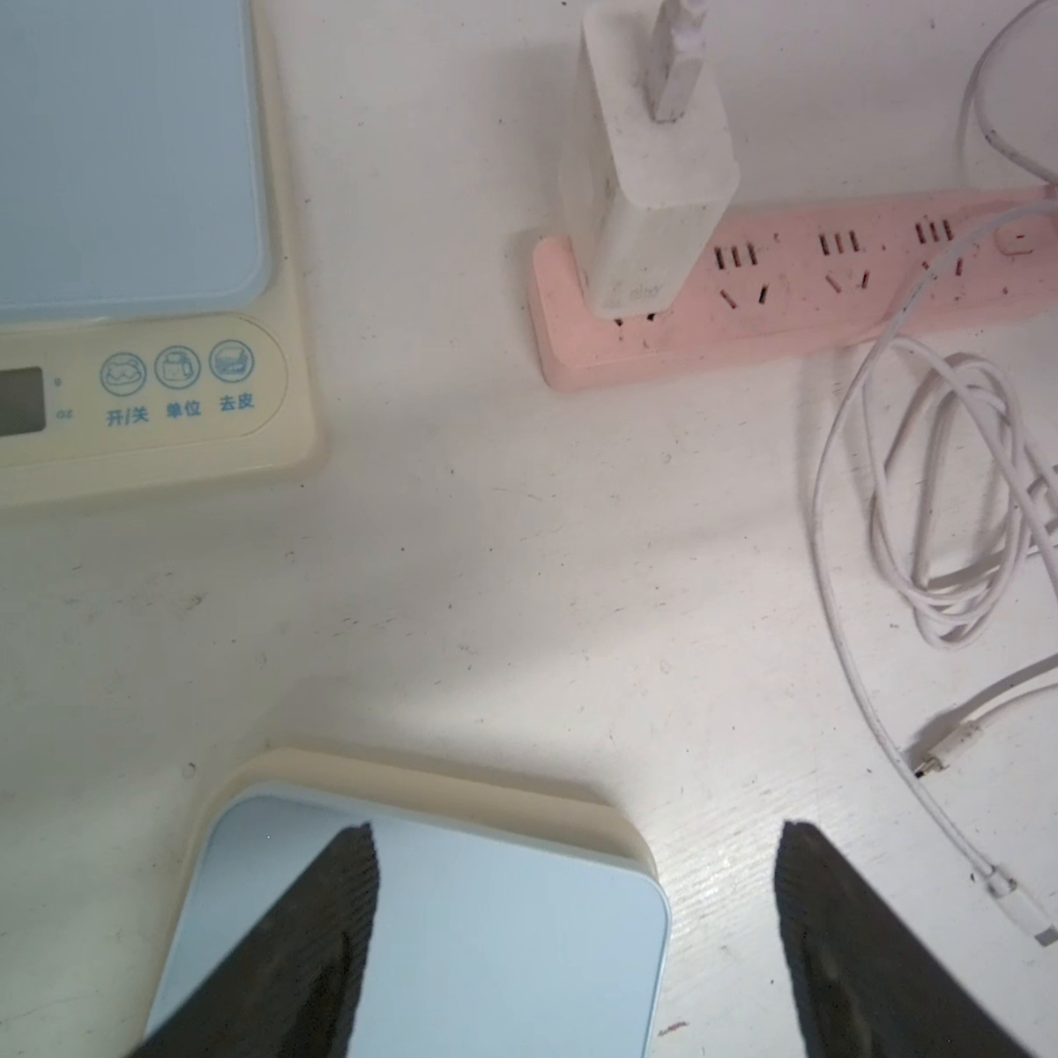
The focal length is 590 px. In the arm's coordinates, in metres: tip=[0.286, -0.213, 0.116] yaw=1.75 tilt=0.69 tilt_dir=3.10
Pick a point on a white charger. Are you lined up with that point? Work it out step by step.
White charger: at (646, 174)
Going straight down, the gripper lands at: (525, 748)
Gap right in the picture ≈ 0.020 m
Gap up in the picture ≈ 0.136 m
Picture right, in the arm's axes = (cos(yaw), sin(yaw)) = (cos(1.75), sin(1.75)) = (-0.178, 0.984)
Picture up, in the arm's axes = (-sin(yaw), cos(yaw)) = (-0.984, -0.178)
Move = gap right × picture right + gap up × picture up = 0.020 × (-0.178, 0.984) + 0.136 × (-0.984, -0.178) = (-0.137, -0.005) m
New position = tip + move = (0.286, -0.213) + (-0.137, -0.005) = (0.149, -0.218) m
Distance to move = √((-0.137)² + (-0.005)²) = 0.137 m
Lined up (within 0.02 m)? 0.137 ≥ 0.02, so no
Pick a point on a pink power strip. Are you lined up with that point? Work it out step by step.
Pink power strip: at (799, 277)
Going straight down, the gripper lands at: (525, 748)
Gap right in the picture ≈ 0.094 m
Gap up in the picture ≈ 0.152 m
Picture right, in the arm's axes = (cos(yaw), sin(yaw)) = (cos(1.75), sin(1.75)) = (-0.178, 0.984)
Picture up, in the arm's axes = (-sin(yaw), cos(yaw)) = (-0.984, -0.178)
Move = gap right × picture right + gap up × picture up = 0.094 × (-0.178, 0.984) + 0.152 × (-0.984, -0.178) = (-0.166, 0.065) m
New position = tip + move = (0.286, -0.213) + (-0.166, 0.065) = (0.120, -0.148) m
Distance to move = √((-0.166)² + 0.065²) = 0.178 m
Lined up (within 0.02 m)? 0.178 ≥ 0.02, so no
